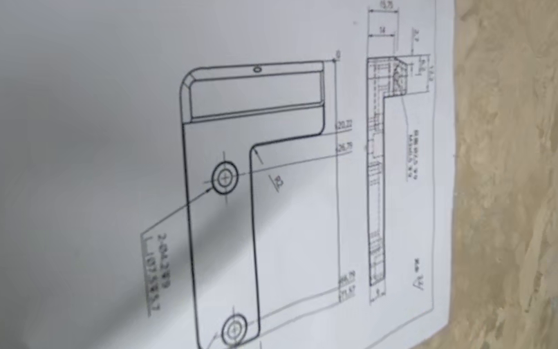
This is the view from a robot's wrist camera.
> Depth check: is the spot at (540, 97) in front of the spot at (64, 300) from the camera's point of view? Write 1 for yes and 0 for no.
0
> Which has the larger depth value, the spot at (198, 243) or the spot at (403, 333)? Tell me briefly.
Probably the spot at (403, 333).
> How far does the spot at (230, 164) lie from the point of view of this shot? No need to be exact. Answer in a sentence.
The camera is 119 mm from the spot at (230, 164).
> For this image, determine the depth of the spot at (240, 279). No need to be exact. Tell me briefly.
Roughly 126 mm from the viewpoint.
